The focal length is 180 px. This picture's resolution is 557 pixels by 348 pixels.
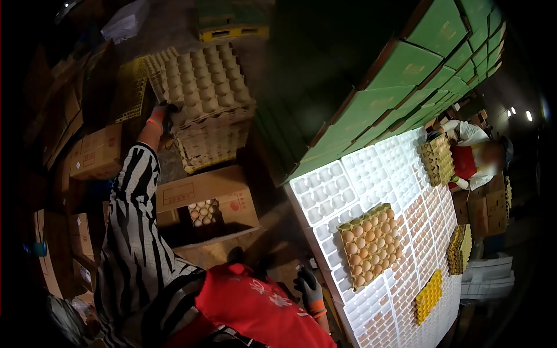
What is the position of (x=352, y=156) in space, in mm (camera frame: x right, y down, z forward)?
(325, -53, 744)

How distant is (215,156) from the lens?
2.737ft

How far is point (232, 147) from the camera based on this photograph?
2.770ft

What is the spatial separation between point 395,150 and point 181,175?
159.0 cm

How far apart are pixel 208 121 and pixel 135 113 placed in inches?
53.97

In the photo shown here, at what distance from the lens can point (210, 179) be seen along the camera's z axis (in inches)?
29.20

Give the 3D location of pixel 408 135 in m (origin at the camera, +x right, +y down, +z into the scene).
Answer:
(0.867, -0.227, 0.952)

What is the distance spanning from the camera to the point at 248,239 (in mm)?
1314

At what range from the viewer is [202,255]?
43.67 inches

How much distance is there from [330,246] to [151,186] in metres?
0.636

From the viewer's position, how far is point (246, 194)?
78.1 centimetres

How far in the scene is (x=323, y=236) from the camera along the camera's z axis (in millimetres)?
631

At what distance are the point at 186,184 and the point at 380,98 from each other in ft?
2.498

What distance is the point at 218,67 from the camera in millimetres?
502

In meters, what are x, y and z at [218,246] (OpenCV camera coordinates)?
(-0.465, 0.595, 1.210)

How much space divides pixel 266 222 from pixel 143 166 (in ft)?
3.846

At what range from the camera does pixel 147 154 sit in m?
0.310
